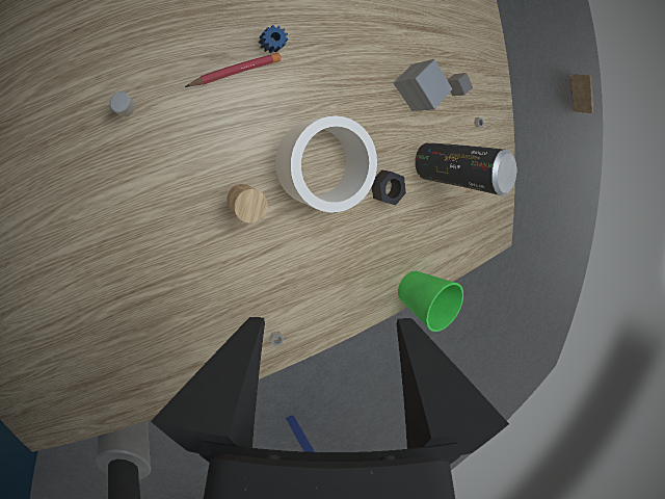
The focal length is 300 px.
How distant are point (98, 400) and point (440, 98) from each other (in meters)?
0.584

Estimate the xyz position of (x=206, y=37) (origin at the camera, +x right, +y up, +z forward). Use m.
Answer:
(-0.124, 0.208, 0.231)

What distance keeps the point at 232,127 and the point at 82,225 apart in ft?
0.599

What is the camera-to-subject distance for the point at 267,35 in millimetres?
243

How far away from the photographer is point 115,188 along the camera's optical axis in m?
0.238

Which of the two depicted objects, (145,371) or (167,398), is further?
(167,398)

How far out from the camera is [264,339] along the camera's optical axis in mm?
368

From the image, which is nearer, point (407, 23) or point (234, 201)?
point (234, 201)

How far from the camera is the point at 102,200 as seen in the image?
0.234m

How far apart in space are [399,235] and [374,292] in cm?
8.9

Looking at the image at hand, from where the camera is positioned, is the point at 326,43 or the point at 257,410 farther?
the point at 257,410

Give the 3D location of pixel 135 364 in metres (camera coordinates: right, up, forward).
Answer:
(-0.236, -0.138, 0.294)

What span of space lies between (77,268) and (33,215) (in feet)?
0.245

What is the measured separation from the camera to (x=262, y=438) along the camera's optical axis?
141.2cm

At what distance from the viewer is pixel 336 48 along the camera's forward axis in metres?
0.295

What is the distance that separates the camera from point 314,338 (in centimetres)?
40.5

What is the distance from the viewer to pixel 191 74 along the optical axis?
0.783 feet
